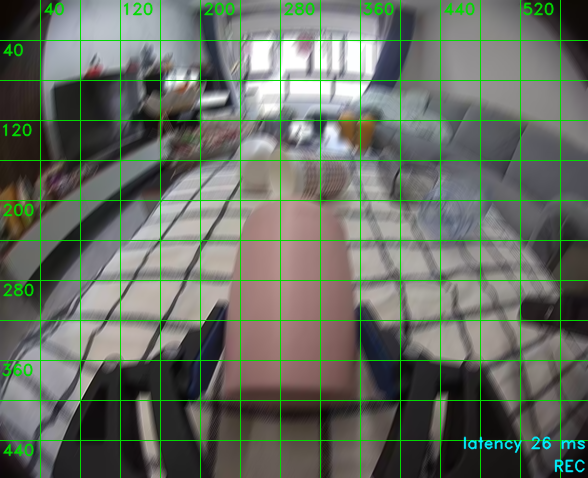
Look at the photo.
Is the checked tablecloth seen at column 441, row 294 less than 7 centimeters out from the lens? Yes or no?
No.

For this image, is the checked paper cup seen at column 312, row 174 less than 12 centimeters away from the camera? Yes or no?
No.

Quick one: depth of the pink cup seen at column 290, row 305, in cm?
8.9

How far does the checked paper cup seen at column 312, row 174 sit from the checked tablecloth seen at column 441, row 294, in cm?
18.3

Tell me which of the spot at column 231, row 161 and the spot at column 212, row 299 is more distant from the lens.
spot at column 231, row 161

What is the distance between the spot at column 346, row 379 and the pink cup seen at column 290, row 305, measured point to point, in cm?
3.8

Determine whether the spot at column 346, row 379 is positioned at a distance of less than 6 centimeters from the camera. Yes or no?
No.

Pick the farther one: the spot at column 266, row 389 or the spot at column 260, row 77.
spot at column 260, row 77

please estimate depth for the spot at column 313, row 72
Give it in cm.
354.8

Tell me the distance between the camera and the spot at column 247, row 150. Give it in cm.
29.3

